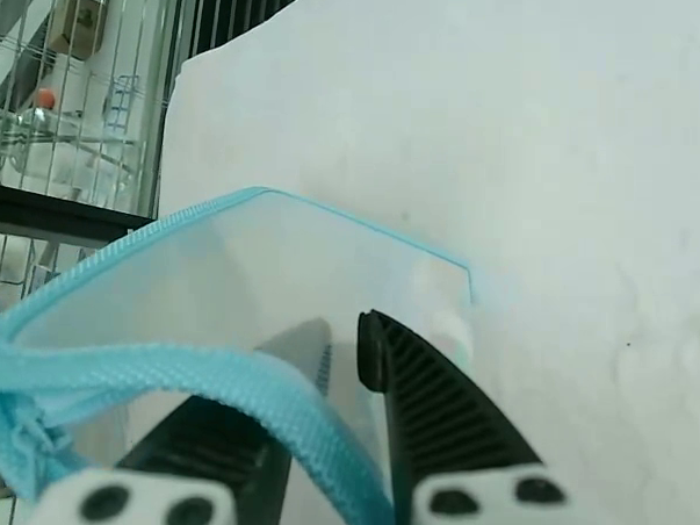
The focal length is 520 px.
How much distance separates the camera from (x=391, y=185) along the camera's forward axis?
1.125ft

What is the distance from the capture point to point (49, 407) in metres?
0.101

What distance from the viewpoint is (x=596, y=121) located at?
0.837 feet

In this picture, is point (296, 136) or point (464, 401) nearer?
point (464, 401)

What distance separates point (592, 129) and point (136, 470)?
9.90 inches

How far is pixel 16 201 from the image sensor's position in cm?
52.0

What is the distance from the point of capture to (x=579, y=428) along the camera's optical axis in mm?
239

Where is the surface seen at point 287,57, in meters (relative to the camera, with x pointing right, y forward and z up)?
(-0.054, 0.453, 0.177)

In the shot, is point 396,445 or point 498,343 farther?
point 498,343

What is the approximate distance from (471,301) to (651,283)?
0.088 meters

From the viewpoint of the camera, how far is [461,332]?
0.275 meters

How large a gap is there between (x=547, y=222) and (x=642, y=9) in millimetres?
110

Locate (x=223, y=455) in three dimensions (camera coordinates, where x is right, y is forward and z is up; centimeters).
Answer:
(-2.1, 8.8, -3.2)

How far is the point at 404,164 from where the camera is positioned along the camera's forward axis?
33.9 cm

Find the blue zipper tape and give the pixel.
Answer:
(159, 367)

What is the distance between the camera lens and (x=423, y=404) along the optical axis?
0.100 m

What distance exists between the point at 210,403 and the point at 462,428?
0.046 metres

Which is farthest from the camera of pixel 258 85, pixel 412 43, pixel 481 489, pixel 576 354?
pixel 258 85
